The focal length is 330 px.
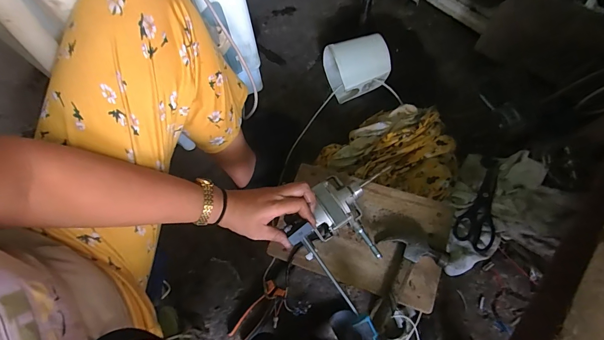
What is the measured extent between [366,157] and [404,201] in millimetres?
191

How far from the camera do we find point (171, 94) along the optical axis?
16.31 inches

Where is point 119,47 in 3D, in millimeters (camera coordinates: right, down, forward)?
(-197, -132, 360)

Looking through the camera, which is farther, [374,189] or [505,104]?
[505,104]

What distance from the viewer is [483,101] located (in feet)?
2.664

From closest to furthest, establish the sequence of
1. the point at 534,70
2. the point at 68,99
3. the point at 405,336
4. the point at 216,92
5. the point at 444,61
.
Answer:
the point at 68,99, the point at 216,92, the point at 405,336, the point at 534,70, the point at 444,61

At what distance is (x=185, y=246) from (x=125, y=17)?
0.524 meters

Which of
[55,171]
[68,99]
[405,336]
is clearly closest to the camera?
[55,171]

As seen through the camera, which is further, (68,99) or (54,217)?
(68,99)

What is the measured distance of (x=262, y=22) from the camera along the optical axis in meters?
0.950

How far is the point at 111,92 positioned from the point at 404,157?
1.806ft

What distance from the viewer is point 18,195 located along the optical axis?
27.6 cm

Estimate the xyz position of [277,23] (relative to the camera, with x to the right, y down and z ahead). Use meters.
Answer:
(-0.071, -0.420, 0.952)

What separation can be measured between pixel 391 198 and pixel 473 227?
23.1 cm

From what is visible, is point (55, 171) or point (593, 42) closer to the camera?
point (55, 171)

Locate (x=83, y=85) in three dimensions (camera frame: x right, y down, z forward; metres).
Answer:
(-0.238, -0.092, 0.363)

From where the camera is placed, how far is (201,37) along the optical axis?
432 millimetres

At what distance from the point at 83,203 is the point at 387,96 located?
28.09 inches

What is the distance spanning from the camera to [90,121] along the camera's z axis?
0.372 metres

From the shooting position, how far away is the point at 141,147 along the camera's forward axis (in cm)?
40.7

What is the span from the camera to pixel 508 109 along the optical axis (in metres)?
0.743

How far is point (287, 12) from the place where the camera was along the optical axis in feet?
3.173

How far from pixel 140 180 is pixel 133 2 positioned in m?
0.192
